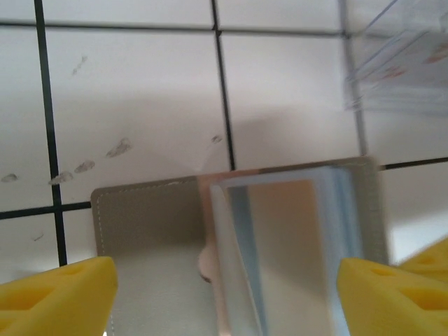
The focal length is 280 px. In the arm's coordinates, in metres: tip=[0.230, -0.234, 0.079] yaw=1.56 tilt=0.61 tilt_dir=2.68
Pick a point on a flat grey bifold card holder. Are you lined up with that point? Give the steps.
Flat grey bifold card holder: pixel (155, 232)
Going straight down, the gripper lands at: (190, 237)
Gap right in the image ≈ -0.020 m
Gap up in the image ≈ 0.004 m
Image right, in the arm's axes = (cos(yaw), sin(yaw)) = (cos(1.56), sin(1.56)) = (0.011, 1.000)
Image up, in the arm's axes = (-sin(yaw), cos(yaw)) = (-1.000, 0.011)
Move = gap right × image right + gap up × image up = -0.020 × (0.011, 1.000) + 0.004 × (-1.000, 0.011) = (-0.004, -0.020) m
New position = tip + move = (0.230, -0.234) + (-0.004, -0.020) = (0.226, -0.254) m
Length of the move = √((-0.004)² + (-0.020)²) = 0.02040 m
Lined up (within 0.02 m)? 0.02040 ≥ 0.02, so no
